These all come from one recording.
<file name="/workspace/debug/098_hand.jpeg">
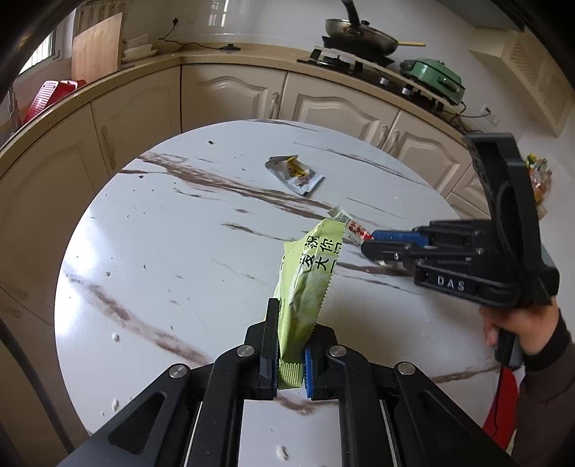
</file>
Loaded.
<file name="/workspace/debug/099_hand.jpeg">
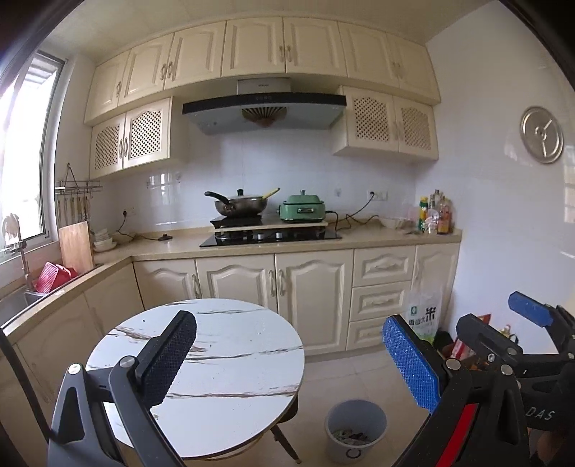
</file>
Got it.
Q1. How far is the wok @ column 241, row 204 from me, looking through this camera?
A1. 1409 millimeters

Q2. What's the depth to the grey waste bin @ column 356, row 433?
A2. 713 millimeters

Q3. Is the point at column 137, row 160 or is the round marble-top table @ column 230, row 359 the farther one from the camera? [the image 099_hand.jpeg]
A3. The point at column 137, row 160

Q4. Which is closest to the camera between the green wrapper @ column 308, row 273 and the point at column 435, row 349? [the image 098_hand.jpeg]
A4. The green wrapper @ column 308, row 273

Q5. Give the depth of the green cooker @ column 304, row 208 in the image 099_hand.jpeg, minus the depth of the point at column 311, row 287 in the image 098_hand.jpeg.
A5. 1287 millimeters

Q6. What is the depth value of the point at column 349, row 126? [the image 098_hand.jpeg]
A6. 747 millimeters

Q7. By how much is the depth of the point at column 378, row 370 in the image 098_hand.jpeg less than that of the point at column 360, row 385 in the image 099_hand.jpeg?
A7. 958 millimeters

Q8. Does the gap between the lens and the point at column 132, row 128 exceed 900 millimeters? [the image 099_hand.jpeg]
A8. Yes

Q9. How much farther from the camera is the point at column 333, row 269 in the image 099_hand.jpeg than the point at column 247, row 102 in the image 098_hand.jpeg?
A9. 605 millimeters

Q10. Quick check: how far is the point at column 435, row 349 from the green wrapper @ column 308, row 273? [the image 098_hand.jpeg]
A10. 194 millimeters

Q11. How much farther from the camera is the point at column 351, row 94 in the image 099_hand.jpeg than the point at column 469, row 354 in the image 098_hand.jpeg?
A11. 1139 millimeters

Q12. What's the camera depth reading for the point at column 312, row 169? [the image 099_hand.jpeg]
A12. 1730 millimeters

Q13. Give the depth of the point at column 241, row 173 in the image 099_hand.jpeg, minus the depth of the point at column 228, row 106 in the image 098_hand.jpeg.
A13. 932 millimeters

